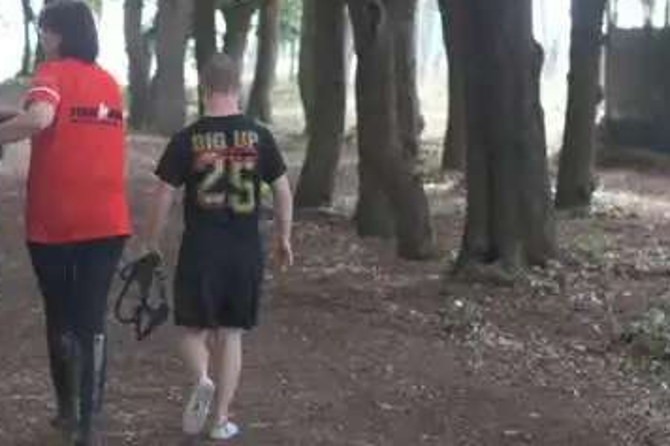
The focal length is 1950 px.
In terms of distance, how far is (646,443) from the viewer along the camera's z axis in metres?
9.78

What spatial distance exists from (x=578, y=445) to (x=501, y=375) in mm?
2303

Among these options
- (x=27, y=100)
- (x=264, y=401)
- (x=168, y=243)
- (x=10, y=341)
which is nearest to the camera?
(x=27, y=100)

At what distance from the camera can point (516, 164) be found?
15.5 metres

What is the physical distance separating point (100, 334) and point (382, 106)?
29.2ft

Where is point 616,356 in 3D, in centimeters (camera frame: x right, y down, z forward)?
(189, 90, 1312)

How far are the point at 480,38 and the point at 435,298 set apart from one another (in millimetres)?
2119

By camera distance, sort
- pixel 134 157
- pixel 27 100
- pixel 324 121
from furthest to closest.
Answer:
pixel 134 157 → pixel 324 121 → pixel 27 100

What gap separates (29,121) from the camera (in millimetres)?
8416

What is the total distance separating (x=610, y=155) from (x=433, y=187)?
27.2 feet

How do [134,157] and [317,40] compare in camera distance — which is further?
[134,157]

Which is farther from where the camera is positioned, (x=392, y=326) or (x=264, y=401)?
(x=392, y=326)

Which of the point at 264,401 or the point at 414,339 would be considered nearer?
the point at 264,401

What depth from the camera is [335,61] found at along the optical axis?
2166cm

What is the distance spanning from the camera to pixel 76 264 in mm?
8711

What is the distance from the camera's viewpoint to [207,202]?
29.2 feet

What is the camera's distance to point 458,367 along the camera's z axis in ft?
39.0

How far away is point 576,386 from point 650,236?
9.20 m

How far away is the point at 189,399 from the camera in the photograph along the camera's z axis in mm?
9660

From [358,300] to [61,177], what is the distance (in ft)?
20.4

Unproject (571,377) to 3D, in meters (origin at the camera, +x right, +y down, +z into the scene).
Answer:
(1.45, 0.95, 12.01)

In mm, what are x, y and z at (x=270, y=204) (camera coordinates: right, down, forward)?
(-320, -93, 9643)

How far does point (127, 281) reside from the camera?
923 centimetres
